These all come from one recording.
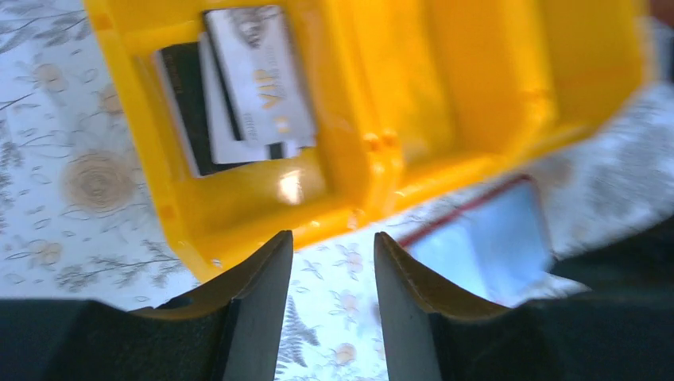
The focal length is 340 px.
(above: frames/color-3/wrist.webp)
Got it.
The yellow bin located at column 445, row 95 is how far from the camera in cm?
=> approximately 28.6 cm
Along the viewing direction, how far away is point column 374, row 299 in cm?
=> approximately 28.3 cm
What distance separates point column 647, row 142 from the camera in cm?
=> approximately 37.4 cm
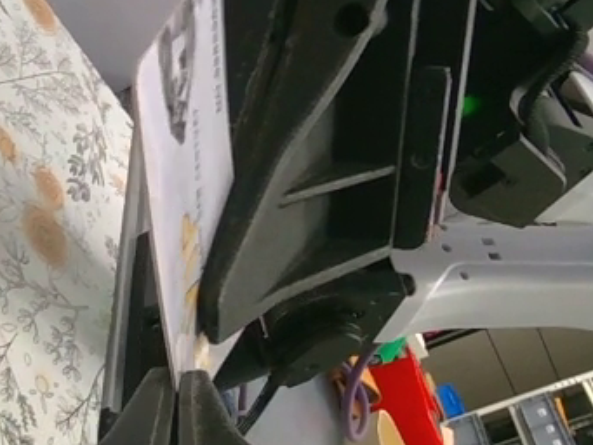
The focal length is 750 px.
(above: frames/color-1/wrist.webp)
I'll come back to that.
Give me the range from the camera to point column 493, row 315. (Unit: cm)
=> approximately 44.5 cm
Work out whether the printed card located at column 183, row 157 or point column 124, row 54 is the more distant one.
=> point column 124, row 54
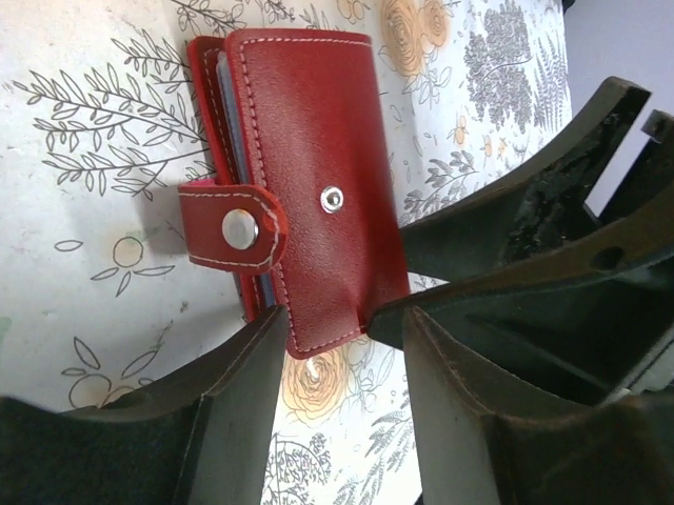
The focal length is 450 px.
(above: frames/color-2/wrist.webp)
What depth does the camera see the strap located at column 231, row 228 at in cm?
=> approximately 11.5 cm
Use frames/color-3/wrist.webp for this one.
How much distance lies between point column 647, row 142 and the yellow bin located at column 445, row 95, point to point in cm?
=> approximately 26.8 cm
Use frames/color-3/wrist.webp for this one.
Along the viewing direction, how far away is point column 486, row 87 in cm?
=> approximately 24.9 cm
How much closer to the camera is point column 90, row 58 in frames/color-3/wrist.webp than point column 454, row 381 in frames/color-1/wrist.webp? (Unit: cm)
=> 445.8 cm
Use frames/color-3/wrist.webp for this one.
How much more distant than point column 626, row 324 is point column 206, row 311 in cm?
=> approximately 3.3 cm
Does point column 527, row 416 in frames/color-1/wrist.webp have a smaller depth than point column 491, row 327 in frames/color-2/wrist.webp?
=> nope
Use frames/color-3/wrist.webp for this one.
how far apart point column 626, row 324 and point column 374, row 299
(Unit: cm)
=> approximately 26.2 cm
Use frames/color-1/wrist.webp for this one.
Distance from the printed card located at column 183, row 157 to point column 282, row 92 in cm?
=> approximately 5.1 cm
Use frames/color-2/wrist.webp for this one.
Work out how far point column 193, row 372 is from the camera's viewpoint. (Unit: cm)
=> approximately 9.0 cm
